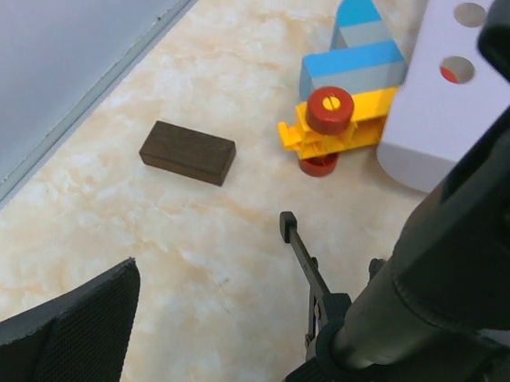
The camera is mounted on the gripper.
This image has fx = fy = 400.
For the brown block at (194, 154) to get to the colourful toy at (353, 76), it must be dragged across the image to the right.
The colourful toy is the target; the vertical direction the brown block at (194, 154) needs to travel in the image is up.
